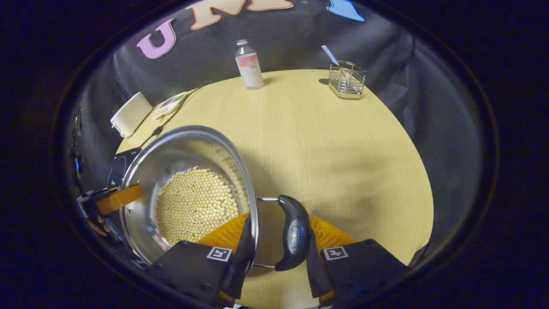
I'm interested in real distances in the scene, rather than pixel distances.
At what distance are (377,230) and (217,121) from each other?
1.340 ft

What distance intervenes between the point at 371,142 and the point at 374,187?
10.2 centimetres

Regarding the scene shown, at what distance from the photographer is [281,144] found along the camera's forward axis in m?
0.242

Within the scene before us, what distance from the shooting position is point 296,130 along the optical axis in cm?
25.6

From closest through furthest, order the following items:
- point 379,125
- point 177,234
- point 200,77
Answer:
1. point 177,234
2. point 379,125
3. point 200,77

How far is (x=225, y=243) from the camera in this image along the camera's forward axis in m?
0.076

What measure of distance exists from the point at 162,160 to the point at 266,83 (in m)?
0.387

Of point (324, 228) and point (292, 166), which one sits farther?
point (292, 166)

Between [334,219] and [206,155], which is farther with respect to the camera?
[206,155]

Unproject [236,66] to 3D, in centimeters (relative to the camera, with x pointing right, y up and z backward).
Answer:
(-15.8, 42.9, -43.5)

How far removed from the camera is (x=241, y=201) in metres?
0.182

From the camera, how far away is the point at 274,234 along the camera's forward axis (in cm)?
16.0

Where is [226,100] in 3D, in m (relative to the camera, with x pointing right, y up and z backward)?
(-0.145, 0.197, -0.364)

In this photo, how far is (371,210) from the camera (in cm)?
15.4

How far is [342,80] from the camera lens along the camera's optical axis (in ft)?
0.845

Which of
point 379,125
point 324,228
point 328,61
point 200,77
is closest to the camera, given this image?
point 324,228

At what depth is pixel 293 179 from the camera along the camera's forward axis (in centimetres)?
20.3

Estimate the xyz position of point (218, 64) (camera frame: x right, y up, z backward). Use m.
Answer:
(-0.234, 0.443, -0.414)

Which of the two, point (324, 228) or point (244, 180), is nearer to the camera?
point (324, 228)

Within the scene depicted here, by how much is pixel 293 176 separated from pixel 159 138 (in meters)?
0.244

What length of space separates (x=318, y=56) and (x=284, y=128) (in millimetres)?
439

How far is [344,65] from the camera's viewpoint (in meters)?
0.270

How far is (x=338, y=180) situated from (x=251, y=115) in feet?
0.779
